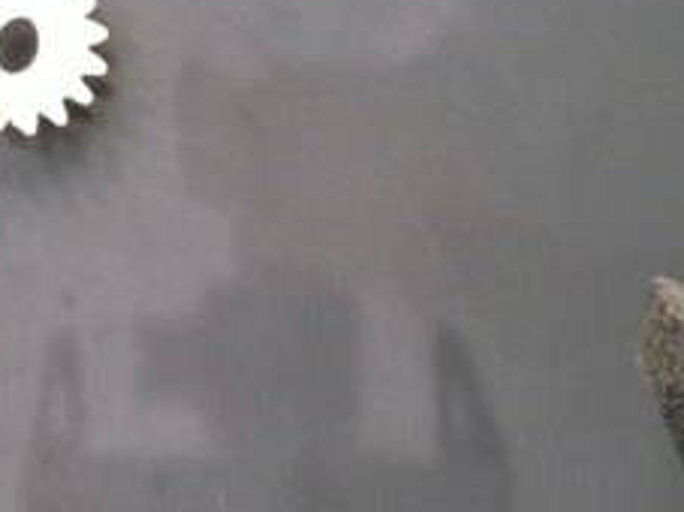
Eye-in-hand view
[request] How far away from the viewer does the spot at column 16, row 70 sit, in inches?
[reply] 9.7 in
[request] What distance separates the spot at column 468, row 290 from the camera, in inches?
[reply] 10.7 in
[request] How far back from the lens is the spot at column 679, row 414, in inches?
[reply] 4.8 in
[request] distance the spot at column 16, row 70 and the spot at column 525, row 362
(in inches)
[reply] 6.1 in
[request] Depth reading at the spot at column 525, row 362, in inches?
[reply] 10.8 in
